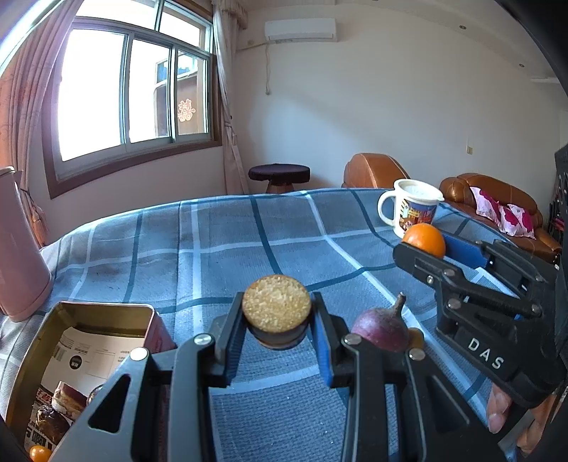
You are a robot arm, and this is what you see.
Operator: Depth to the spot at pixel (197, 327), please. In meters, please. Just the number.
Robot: 0.190
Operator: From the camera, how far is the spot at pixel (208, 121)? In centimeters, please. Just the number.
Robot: 188.3
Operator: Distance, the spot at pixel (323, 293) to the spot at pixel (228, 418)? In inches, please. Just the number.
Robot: 6.6
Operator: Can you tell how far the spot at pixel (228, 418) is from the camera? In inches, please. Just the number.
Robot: 4.5
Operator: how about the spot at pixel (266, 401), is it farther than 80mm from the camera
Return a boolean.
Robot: True
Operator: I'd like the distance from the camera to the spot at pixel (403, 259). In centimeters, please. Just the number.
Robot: 12.5
